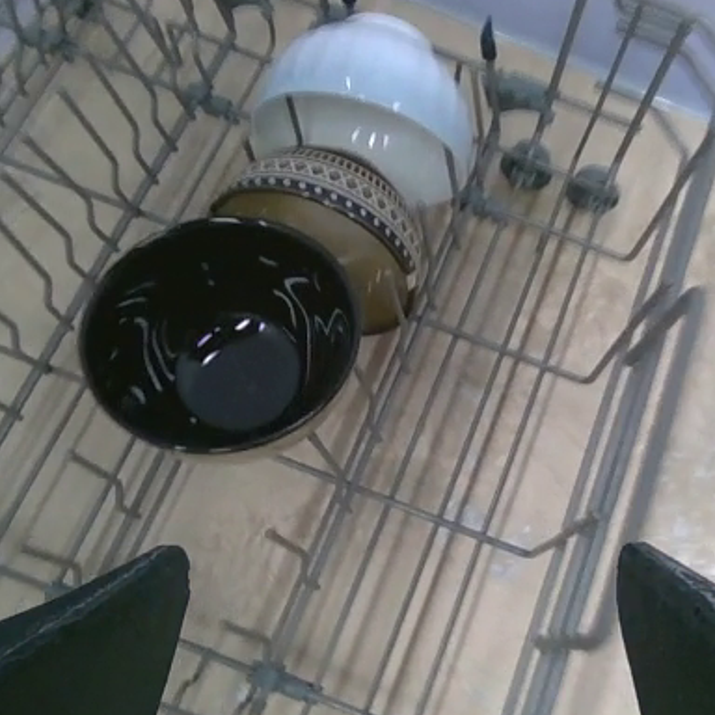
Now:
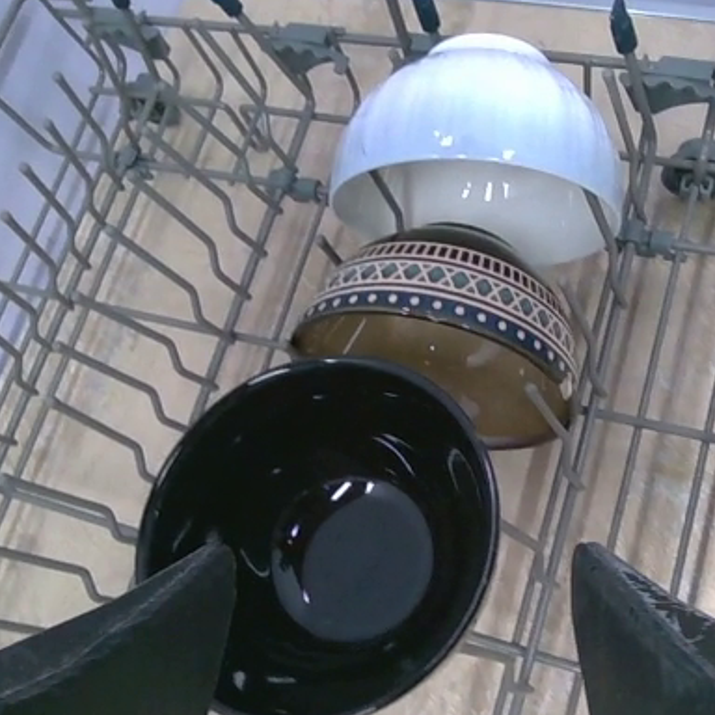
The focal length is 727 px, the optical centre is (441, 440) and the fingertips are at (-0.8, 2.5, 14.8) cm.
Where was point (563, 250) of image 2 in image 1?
[421, 193]
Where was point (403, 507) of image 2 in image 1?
[284, 348]
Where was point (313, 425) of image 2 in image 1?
[230, 267]
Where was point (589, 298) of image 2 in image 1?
[435, 236]
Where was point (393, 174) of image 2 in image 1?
[302, 106]
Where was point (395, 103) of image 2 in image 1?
[322, 47]
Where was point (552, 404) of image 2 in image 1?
[400, 295]
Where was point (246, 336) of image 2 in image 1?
[149, 213]
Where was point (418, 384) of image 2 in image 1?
[318, 251]
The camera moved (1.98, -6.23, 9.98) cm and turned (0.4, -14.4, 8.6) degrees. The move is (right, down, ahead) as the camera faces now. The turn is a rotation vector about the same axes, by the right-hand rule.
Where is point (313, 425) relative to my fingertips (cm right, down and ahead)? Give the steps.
In image 1: (230, 267)
Lens distortion: small
Without the rotation = (230, 267) rotated by (-0.4, 14.4, -8.6) degrees = (396, 298)
Disparity in y = 298 - 425 = -127 px
Pixels from centre = 298 - 440 = -142 px
Depth = (focal length · move down - pixels from centre · move ahead) / disparity = (727 · (-6.23) - (-142) · 9.98) / (-127) = (-4529.21 - (-1417.16)) / (-127) = -3112.05 / (-127) = 24.5 cm
Right of the camera = (x - centre x) · depth / focal length = (313 - 441) · 24.5 / 727 = -4.3 cm
Down from the camera = (y - centre y) · depth / focal length = (425 - 440) · 24.5 / 727 = -0.5 cm
Offset = (right, down, depth) - fingertips = (-4.3, -0.5, 24.5) - (-0.8, 2.5, 14.8) = (-3.5, -3.0, 9.7) cm
Between the fingers? no
